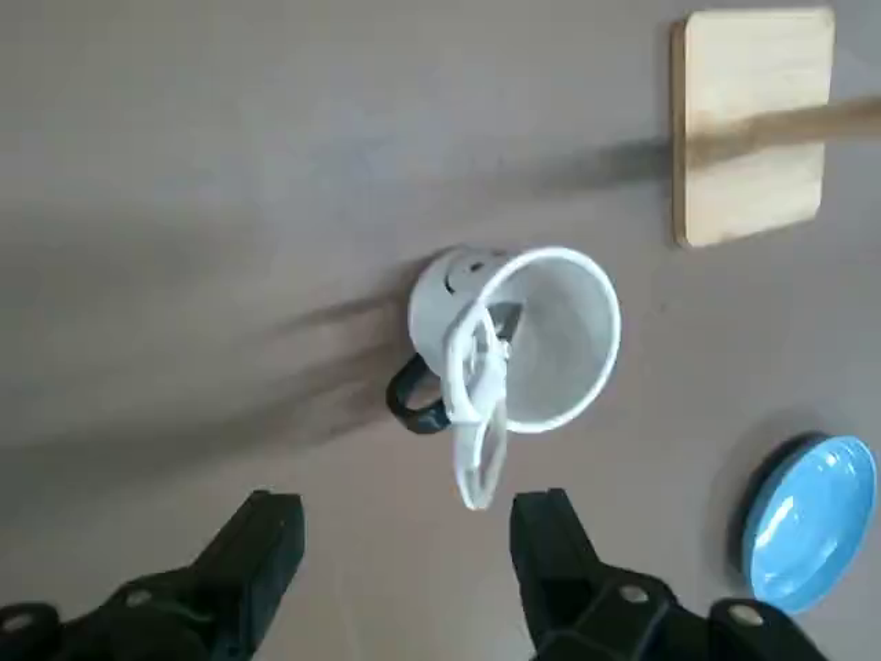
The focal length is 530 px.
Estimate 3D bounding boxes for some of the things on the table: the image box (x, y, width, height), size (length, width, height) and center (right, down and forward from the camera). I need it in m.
white mug: [387, 246, 234, 264], [0.123, 0.092, 0.139], [0.030, 0.006, 0.274] m

